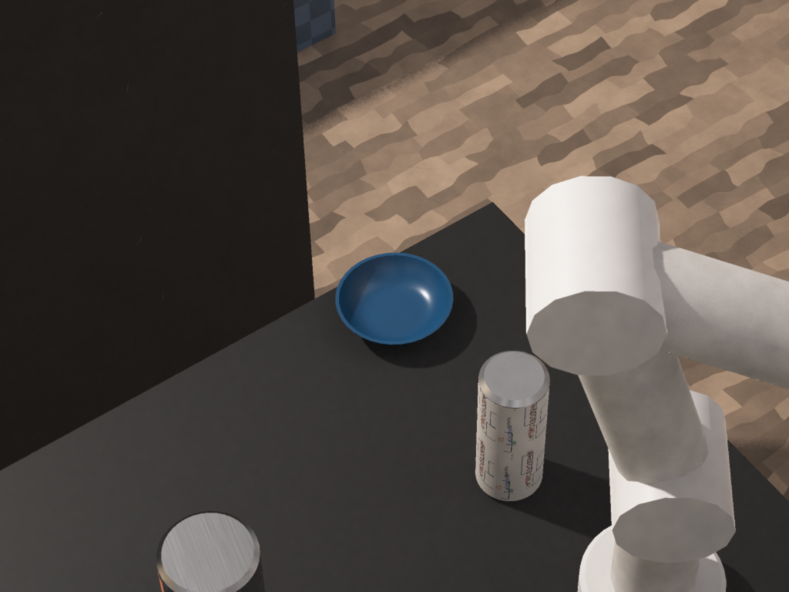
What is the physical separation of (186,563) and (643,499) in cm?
32.8

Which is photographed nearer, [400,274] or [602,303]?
[602,303]

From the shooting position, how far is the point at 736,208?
2.77 meters

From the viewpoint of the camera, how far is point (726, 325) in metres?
1.19

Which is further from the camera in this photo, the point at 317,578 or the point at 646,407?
the point at 317,578

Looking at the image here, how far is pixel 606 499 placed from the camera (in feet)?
5.14

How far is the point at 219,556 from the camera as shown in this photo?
140.9cm

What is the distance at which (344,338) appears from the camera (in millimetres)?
1670

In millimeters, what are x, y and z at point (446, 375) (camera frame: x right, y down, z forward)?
(43, 66, 1644)

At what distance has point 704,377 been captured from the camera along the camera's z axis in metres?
2.59

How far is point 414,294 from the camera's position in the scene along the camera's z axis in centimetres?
169.4

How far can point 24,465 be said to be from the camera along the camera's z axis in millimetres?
1594

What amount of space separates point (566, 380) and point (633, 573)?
0.814 feet

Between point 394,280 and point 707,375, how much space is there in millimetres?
988

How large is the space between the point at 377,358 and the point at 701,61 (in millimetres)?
1441

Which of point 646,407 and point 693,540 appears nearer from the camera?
point 646,407

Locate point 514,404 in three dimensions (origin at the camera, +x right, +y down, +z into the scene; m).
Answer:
(0.088, 0.080, 1.462)
